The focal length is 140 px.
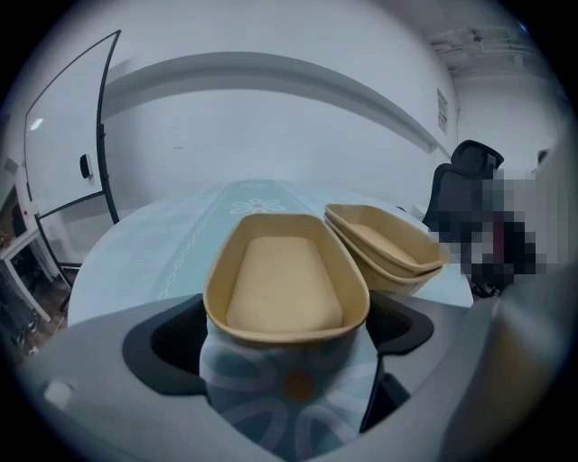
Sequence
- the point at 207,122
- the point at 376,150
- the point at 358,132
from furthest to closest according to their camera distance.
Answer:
the point at 376,150, the point at 358,132, the point at 207,122

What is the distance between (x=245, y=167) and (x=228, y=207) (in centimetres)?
56.0

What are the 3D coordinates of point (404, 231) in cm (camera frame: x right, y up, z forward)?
(18.4, -0.6, 17.8)

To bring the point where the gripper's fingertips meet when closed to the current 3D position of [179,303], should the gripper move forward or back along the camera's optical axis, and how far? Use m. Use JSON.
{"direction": "back", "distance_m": 0.055}

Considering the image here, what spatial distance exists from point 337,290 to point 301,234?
9.8cm

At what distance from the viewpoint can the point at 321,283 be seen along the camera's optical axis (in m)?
0.123

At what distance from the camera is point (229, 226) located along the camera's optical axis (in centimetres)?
26.4

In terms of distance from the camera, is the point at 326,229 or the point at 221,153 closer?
the point at 326,229

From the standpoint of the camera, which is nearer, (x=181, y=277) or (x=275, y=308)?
(x=275, y=308)

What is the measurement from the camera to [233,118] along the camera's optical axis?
65.1cm

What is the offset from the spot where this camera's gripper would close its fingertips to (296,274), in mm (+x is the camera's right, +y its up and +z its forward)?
(0, 7, 20)

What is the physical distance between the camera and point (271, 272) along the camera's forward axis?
0.428ft

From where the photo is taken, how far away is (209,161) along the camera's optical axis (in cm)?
72.4

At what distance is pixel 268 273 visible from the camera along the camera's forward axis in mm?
130

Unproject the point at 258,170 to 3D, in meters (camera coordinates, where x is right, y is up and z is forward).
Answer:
(-0.192, 0.378, 0.840)

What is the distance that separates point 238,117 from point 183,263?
0.881 meters

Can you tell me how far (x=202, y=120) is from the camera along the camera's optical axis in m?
0.599

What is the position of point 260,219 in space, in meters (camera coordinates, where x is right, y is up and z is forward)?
(-0.043, 0.013, 0.207)

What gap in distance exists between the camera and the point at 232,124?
0.665 metres

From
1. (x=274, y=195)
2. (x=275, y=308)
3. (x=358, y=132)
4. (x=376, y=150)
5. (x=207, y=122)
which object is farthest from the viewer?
(x=376, y=150)

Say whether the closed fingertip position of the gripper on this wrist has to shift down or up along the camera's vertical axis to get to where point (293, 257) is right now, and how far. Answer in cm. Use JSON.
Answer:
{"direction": "up", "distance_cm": 2.1}

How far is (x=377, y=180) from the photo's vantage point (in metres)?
1.162

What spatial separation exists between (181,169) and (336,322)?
101.4cm

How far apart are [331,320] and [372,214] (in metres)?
0.206

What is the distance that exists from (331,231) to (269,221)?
0.108m

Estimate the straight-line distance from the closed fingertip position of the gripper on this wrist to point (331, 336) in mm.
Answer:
56

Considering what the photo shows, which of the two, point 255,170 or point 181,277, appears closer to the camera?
point 181,277
